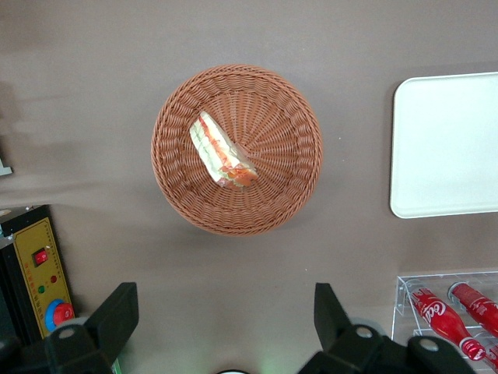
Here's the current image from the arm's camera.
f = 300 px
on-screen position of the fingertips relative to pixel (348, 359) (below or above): above
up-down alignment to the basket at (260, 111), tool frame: up: 13.1 centimetres
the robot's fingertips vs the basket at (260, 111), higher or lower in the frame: lower
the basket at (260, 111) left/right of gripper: right
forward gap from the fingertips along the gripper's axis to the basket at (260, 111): 40.6 centimetres
